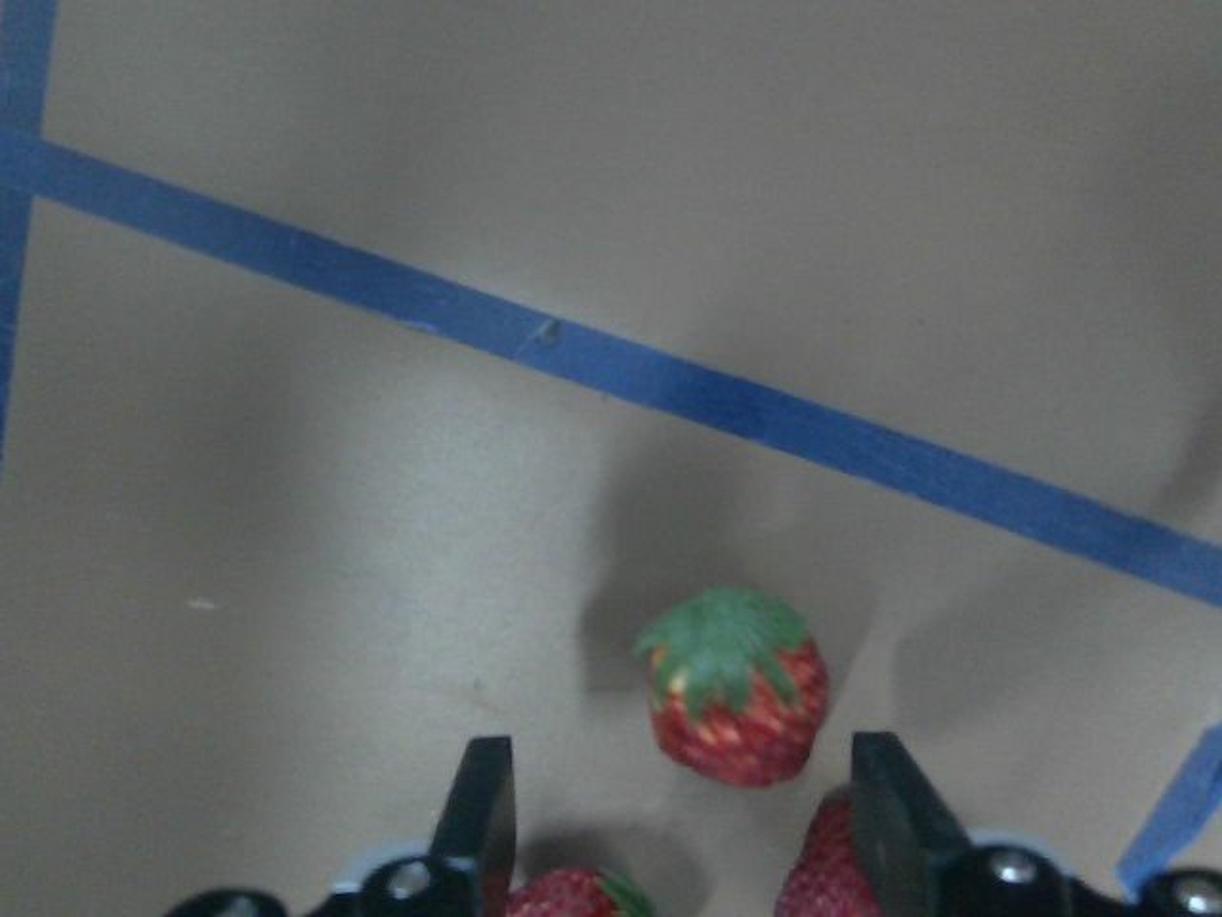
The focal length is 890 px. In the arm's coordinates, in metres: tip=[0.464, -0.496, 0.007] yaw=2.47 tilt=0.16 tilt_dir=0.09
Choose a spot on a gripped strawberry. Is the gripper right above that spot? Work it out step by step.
Gripped strawberry: at (736, 667)
Where the gripper would land: (683, 751)
Error right in the image ≈ 0.010 m
Error up in the image ≈ 0.029 m
Image right, in the arm's axes = (cos(yaw), sin(yaw)) = (cos(2.47), sin(2.47)) = (-0.783, 0.622)
Image up, in the arm's axes = (-sin(yaw), cos(yaw)) = (-0.622, -0.783)
Move = error right × image right + error up × image up = 0.010 × (-0.783, 0.622) + 0.029 × (-0.622, -0.783) = (-0.026, -0.016) m
New position = tip + move = (0.464, -0.496) + (-0.026, -0.016) = (0.438, -0.512) m
Length of the move = √((-0.026)² + (-0.016)²) = 0.031 m
Lined up (within 0.02 m)? 0.031 ≥ 0.02, so no
